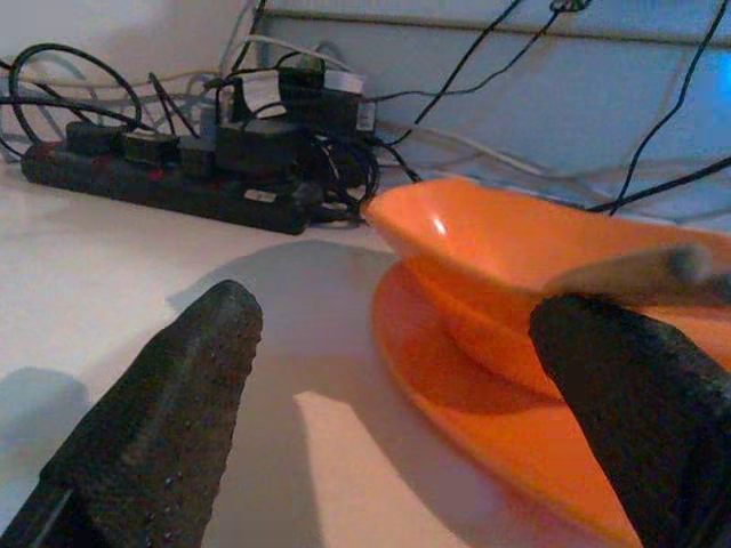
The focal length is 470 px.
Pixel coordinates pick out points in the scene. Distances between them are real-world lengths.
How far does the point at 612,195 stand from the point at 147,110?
0.52 meters

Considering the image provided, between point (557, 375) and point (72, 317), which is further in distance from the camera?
point (72, 317)

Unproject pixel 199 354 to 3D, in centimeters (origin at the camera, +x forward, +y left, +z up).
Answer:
(7.3, 2.7, -1.2)

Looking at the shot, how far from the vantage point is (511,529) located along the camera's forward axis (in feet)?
0.43

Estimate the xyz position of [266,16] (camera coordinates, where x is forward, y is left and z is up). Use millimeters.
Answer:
(630, 139, 356)

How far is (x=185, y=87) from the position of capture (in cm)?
57.5

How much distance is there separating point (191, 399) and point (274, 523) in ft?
0.25

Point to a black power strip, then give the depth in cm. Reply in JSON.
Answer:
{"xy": [171, 190], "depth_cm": 37.2}

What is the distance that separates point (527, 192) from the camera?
516 mm

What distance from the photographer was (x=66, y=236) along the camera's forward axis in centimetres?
30.3

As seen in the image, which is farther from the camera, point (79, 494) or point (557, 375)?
point (557, 375)

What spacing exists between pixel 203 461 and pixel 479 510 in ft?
0.32

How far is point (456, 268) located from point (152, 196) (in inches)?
12.70

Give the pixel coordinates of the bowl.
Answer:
(514,250)

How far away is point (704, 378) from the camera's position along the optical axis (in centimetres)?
6.3

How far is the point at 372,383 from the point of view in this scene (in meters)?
0.19

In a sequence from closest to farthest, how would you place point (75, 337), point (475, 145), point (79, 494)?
point (79, 494) < point (75, 337) < point (475, 145)

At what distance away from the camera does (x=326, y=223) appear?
15.89 inches

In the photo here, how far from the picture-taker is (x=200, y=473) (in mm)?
70
